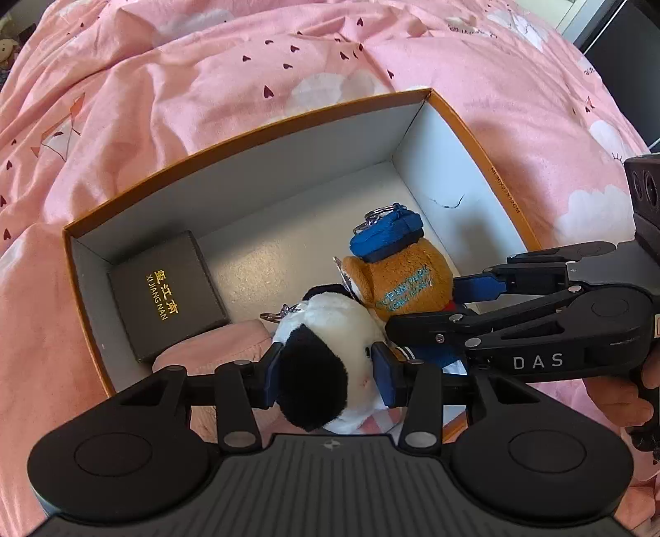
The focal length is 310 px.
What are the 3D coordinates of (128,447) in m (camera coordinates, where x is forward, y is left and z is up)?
(0.052, 0.045, -0.036)

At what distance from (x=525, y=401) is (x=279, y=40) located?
38.9 cm

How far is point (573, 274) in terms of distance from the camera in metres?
0.121

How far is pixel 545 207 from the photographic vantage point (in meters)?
0.237

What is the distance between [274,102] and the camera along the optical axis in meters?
0.257

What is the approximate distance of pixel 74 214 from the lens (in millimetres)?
188

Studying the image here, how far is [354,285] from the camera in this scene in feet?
0.555

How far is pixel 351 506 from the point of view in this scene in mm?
45

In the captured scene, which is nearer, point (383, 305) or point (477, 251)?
point (383, 305)

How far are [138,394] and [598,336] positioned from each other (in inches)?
5.60

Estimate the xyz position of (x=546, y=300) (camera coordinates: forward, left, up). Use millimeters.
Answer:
(108, -89, -6)

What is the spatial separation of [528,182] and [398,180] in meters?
0.131

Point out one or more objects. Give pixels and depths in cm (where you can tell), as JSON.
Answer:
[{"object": "open orange box", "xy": [256, 128]}, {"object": "small black gift box", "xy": [165, 293], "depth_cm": 18.1}, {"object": "rumpled pink duvet", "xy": [206, 74], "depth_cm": 26.1}, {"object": "bear", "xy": [396, 277], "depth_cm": 16.5}, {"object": "black-and-white plush panda", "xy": [326, 359], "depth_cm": 13.3}]

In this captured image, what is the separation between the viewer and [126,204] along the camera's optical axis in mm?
147

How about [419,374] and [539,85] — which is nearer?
[419,374]

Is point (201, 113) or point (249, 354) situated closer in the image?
point (249, 354)

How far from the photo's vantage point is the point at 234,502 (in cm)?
4.5

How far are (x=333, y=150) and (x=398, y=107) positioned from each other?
2.41 inches
